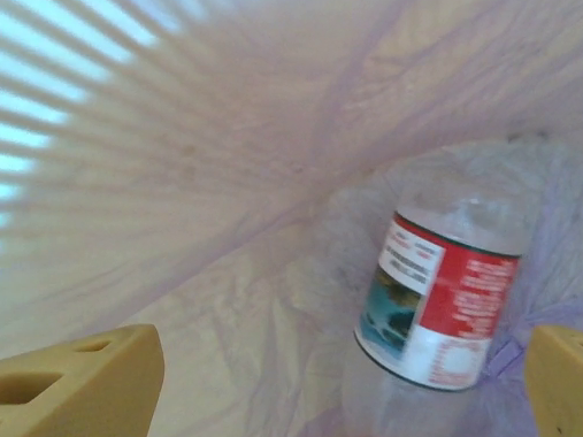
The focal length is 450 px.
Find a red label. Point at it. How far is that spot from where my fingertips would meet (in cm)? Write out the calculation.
Where the fingertips would meet: at (343, 345), depth ~ 9.4 cm
Red label: at (466, 299), depth ~ 19.3 cm
Forward = object depth - fingertip depth = 19.3 - 9.4 = 9.9 cm
Right of the fingertips ~ 5.3 cm
Down from the fingertips ~ 1.6 cm
Straight-line distance = sqrt(forward**2 + right**2 + down**2) = sqrt(9.9**2 + 5.3**2 + 1.6**2) = 11.3 cm
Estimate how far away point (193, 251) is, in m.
0.287
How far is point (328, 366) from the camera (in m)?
0.269
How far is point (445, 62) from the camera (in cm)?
13.1
